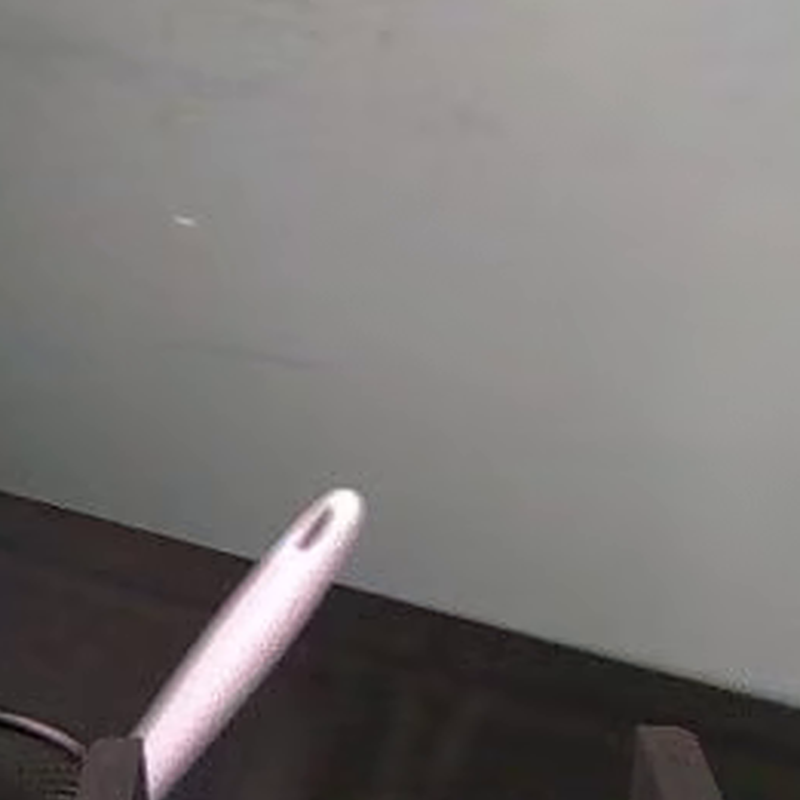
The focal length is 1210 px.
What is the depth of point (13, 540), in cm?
52.5
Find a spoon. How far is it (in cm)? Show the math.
Pixel: (246, 632)
Endpoints: (215, 619), (275, 666)
Size in the image = sqrt((275 - 215)**2 + (666 - 619)**2) = 76 px
Real size ~ 1.6 cm
Depth = focal length * real size / size in the image = 1210 * 1.6 / 76 = 25.5 cm
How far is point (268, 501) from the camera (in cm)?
88.0
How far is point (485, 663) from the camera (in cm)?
46.5
